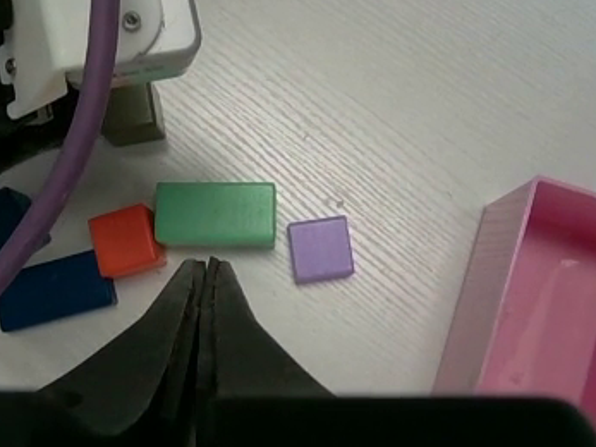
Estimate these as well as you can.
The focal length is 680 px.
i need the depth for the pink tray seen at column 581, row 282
Measured from the camera, the pink tray seen at column 581, row 282 is 343 mm away.
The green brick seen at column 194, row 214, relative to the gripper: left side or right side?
The green brick seen at column 194, row 214 lies to the gripper's left.
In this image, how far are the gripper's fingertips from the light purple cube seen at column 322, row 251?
Measured from the fingertips, the light purple cube seen at column 322, row 251 is 196 mm away.
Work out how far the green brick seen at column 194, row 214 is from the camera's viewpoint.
The green brick seen at column 194, row 214 sits 331 mm from the camera.
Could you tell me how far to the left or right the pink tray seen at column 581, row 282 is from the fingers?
Taken left-right from the claw, the pink tray seen at column 581, row 282 is located 183 mm right.
